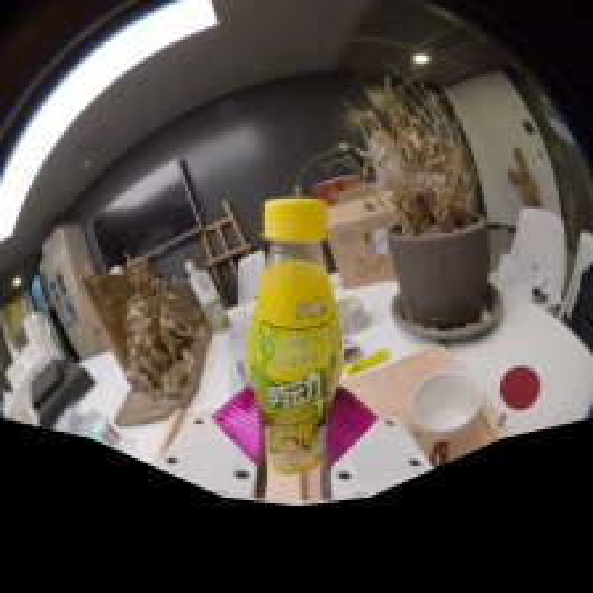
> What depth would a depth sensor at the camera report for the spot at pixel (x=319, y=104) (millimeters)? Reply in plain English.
The estimated depth of the spot at pixel (x=319, y=104) from the camera is 1914 mm.
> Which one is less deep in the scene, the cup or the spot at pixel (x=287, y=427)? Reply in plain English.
Of the cup and the spot at pixel (x=287, y=427), the shallower in depth is the spot at pixel (x=287, y=427).
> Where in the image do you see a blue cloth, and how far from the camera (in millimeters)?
I don't see any blue cloth in this image.
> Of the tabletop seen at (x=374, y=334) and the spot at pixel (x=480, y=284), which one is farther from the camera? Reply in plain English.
When the spot at pixel (x=480, y=284) and the tabletop seen at (x=374, y=334) are compared by camera distance, the farther is the tabletop seen at (x=374, y=334).
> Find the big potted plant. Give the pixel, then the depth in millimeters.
(x=432, y=191), 346 mm
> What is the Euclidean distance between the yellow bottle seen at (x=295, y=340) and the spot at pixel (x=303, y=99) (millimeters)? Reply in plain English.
A straight line from the yellow bottle seen at (x=295, y=340) to the spot at pixel (x=303, y=99) would be 2844 mm long.
